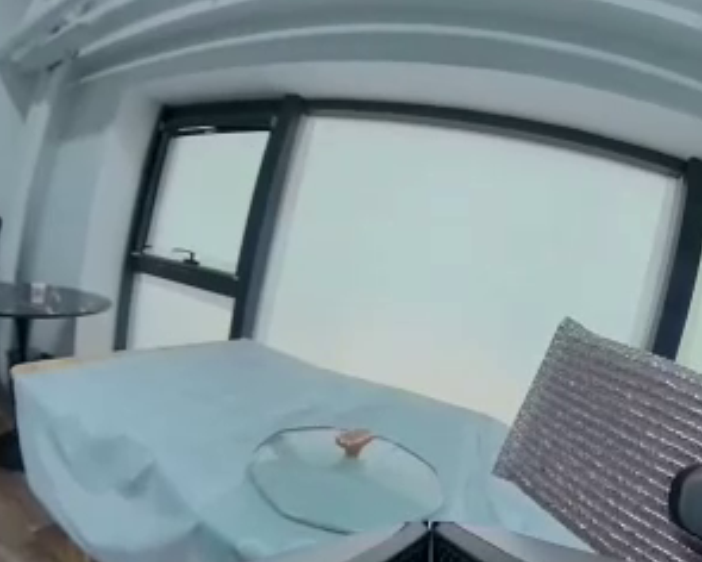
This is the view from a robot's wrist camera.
Query: For this image, determine the depth of the spot at (491, 294).
[A] 340 cm [B] 130 cm [C] 80 cm [D] 210 cm
Result: [B]
Query: Let me know the depth of the spot at (377, 346).
[A] 730 cm [B] 148 cm [C] 429 cm [D] 252 cm
Result: [B]
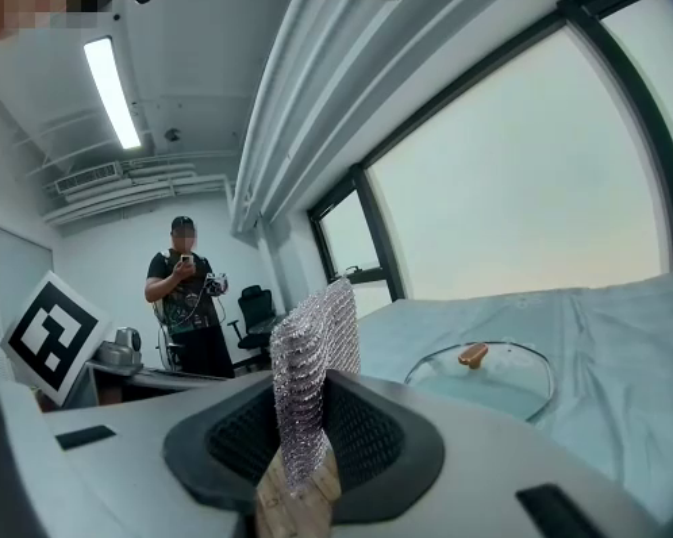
Query: For this image, determine the depth of the spot at (245, 295).
[A] 997 cm [B] 529 cm [C] 280 cm
Result: [C]
Query: Let me know the depth of the spot at (399, 116).
[A] 109 cm [B] 78 cm
Result: [A]
